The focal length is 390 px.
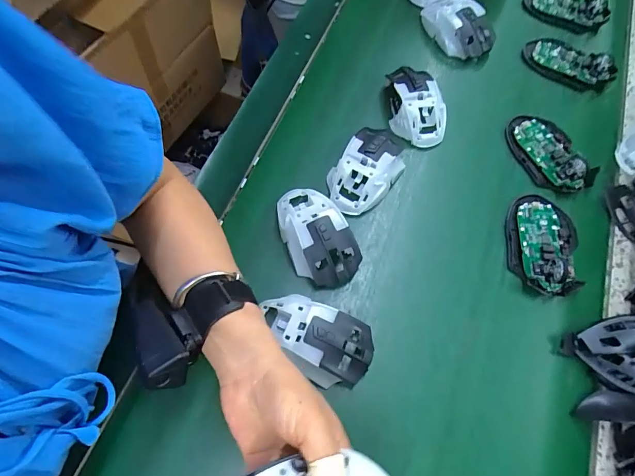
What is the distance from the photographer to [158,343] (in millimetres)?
281

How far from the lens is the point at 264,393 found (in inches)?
10.27

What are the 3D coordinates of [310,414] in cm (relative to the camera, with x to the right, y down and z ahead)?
(-0.4, 11.2, 24.7)

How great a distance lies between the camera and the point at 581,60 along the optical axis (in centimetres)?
51.9

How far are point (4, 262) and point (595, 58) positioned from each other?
657mm

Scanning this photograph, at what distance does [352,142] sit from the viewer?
43.2cm

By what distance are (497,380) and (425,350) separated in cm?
7.0

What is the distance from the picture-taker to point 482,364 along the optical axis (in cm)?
37.1

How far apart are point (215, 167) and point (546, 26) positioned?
53.0cm

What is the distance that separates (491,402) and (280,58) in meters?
0.488

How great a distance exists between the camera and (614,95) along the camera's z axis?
1.657ft

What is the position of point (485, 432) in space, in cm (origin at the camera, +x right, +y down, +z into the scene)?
(14.7, 17.0, 34.0)

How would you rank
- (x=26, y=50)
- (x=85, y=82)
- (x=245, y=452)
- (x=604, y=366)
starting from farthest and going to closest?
(x=604, y=366) > (x=245, y=452) > (x=85, y=82) > (x=26, y=50)

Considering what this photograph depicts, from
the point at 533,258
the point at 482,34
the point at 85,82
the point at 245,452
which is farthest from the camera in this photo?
the point at 482,34

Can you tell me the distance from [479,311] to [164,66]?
0.936 metres

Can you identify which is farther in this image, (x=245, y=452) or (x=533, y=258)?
(x=533, y=258)

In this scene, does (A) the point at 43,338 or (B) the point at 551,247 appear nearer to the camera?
(A) the point at 43,338

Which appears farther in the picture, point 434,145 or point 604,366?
point 434,145

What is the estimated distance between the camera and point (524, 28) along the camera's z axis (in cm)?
56.7

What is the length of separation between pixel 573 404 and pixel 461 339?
0.108 meters

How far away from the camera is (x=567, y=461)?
0.334m

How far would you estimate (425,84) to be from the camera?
0.462 meters

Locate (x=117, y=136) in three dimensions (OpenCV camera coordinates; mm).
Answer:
(-117, -59, 228)
